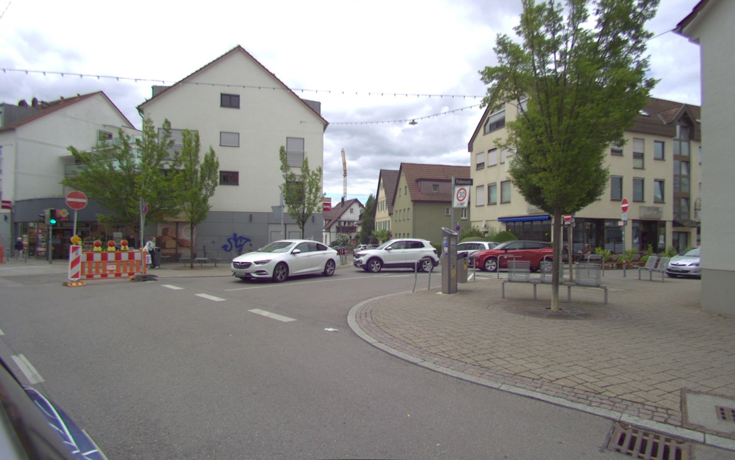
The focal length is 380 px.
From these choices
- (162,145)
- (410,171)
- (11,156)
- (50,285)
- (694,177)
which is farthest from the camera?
(410,171)

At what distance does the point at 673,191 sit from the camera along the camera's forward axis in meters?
29.2

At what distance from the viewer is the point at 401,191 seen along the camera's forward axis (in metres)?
46.7

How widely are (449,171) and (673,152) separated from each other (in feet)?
72.5

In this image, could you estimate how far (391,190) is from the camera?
2104 inches

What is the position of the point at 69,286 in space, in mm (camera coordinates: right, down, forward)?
(-9088, 1758, 11851)

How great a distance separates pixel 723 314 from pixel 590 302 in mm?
2174

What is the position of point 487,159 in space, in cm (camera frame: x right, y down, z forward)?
(1079, -572, 3268)

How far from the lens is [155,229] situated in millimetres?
26607

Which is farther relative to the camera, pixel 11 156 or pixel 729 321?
pixel 11 156

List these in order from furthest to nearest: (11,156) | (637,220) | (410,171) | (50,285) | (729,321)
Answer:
(410,171) → (11,156) → (637,220) → (50,285) → (729,321)

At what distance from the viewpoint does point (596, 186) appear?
7.38m

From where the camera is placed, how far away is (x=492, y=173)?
31935mm

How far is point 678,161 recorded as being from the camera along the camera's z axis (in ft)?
99.8

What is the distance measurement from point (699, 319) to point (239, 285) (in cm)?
1141

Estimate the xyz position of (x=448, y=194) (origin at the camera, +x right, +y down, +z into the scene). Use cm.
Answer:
(1002, -386, 4401)

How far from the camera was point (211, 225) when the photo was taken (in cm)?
2749

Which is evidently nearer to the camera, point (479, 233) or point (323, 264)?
point (323, 264)

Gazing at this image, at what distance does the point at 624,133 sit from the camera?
23.9 feet

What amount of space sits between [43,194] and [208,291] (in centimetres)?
3314

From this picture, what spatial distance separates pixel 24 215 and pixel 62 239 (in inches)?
292

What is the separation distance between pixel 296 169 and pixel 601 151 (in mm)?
24052

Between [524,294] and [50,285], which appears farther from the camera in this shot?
[50,285]
